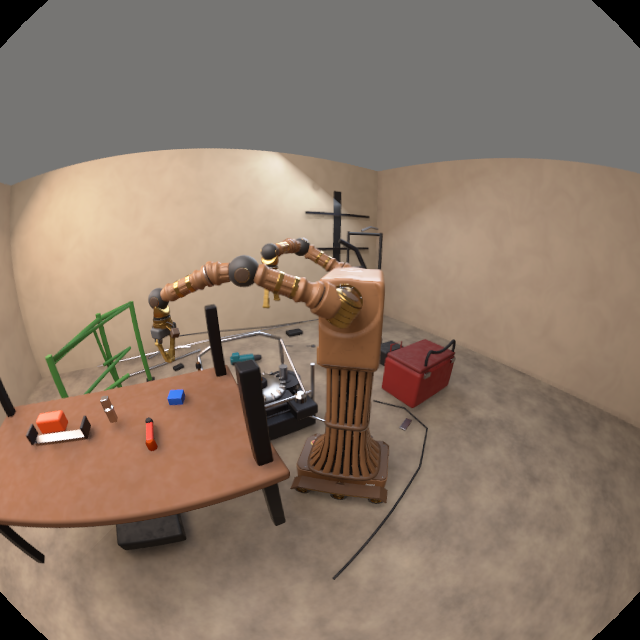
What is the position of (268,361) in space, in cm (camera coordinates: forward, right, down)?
(284.8, -59.3, 47.8)

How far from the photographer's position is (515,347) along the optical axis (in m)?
2.493

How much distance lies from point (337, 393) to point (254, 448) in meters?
0.528

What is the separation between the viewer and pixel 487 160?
224.7cm

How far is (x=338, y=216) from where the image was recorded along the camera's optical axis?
375.2cm

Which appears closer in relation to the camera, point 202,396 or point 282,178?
point 202,396

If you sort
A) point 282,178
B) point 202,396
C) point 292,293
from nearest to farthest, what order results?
point 292,293 → point 202,396 → point 282,178

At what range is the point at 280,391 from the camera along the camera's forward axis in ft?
5.958

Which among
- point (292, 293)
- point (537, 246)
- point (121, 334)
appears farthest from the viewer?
point (121, 334)

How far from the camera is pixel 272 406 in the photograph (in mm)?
1622

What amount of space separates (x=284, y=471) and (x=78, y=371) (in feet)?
11.488

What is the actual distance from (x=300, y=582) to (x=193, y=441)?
910mm

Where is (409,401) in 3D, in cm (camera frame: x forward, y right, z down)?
(202.7, 77.8, 70.8)

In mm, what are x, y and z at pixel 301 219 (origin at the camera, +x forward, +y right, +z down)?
(3445, -267, -1449)

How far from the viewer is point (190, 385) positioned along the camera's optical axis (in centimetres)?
96.4

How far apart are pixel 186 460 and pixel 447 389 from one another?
94.17 inches

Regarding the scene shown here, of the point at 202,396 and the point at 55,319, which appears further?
the point at 55,319

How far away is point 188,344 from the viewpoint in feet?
10.089

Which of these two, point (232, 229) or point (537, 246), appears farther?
point (232, 229)

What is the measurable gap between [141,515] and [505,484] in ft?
6.424

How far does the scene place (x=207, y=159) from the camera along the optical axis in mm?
2490

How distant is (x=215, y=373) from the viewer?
105.8 cm

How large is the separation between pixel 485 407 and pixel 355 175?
3.777 metres
